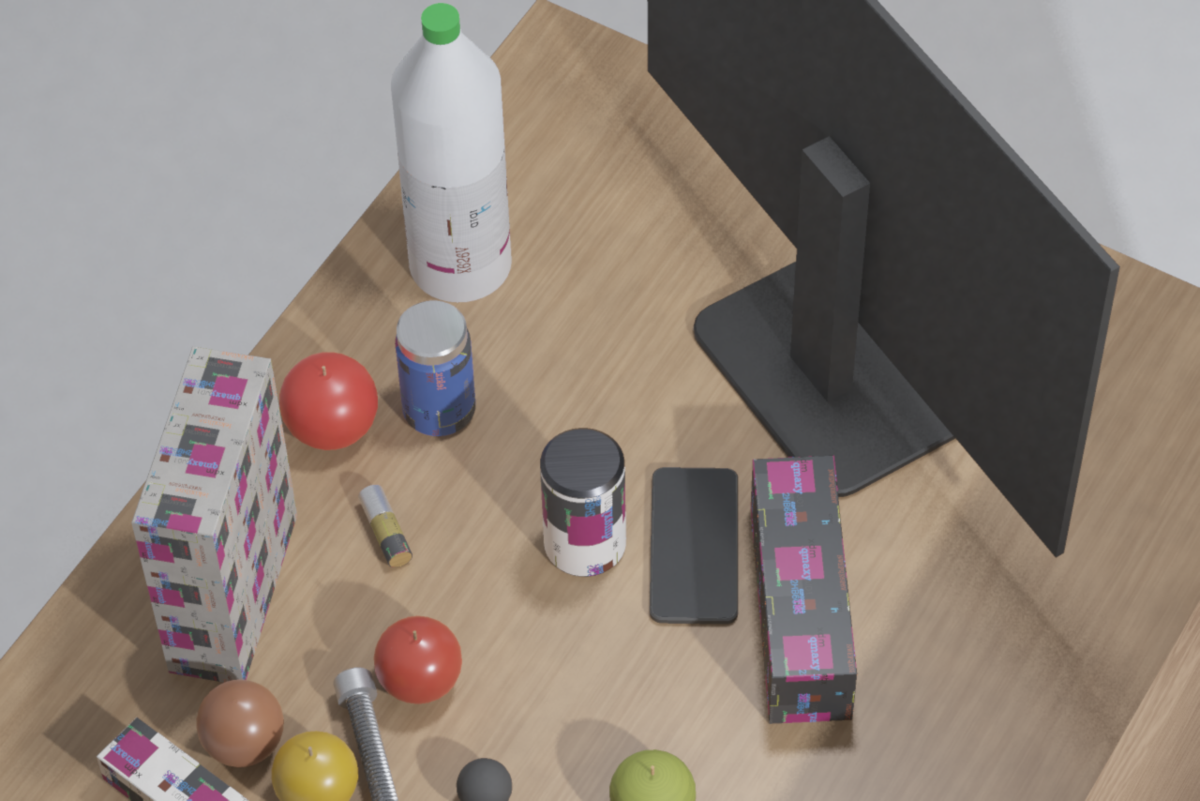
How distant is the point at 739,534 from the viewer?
2.57m

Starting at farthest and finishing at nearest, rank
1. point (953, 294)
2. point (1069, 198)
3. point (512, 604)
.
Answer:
point (1069, 198) → point (512, 604) → point (953, 294)

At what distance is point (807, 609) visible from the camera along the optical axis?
8.009 feet

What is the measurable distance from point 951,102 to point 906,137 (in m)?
0.10

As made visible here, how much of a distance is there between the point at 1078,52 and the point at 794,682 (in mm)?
1457

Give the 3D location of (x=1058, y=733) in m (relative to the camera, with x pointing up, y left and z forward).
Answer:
(-0.258, -0.355, 2.458)

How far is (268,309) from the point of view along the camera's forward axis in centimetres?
347.5

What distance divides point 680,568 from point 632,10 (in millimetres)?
1320

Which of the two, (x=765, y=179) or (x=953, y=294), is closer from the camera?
(x=953, y=294)

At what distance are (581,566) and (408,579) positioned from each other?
0.14 m

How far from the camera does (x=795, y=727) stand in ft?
8.09

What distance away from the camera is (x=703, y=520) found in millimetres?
2566

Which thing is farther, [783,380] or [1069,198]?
[1069,198]

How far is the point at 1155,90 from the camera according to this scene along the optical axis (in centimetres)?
363.8

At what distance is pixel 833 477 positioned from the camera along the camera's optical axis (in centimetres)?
251.1

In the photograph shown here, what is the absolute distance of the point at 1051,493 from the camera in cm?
238.6

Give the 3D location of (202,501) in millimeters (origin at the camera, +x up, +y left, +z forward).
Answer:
(-74, 292, 2331)
